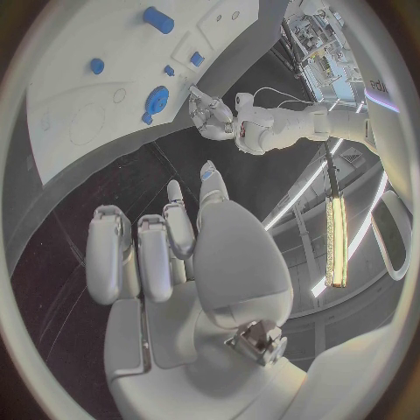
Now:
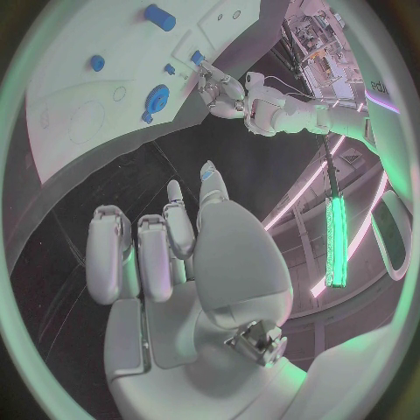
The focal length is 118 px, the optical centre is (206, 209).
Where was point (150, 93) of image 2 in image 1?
[149, 94]
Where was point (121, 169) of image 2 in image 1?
[121, 169]
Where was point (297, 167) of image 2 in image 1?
[297, 167]
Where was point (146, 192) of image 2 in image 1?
[146, 192]
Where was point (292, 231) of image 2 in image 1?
[293, 231]
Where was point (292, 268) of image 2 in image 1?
[292, 267]
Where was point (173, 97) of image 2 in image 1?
[173, 98]
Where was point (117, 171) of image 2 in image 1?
[118, 171]
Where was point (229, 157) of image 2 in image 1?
[229, 157]
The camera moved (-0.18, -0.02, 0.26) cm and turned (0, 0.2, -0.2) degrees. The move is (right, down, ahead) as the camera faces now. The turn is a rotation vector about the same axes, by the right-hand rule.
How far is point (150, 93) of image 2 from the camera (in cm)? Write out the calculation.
Match in image 1: (149, 94)
Lens distortion: too large to triangulate
Depth by eye ≈ 18.2 cm
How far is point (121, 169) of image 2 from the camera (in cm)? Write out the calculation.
Match in image 1: (121, 169)
Lens distortion: too large to triangulate
Depth by eye ≈ 62.0 cm
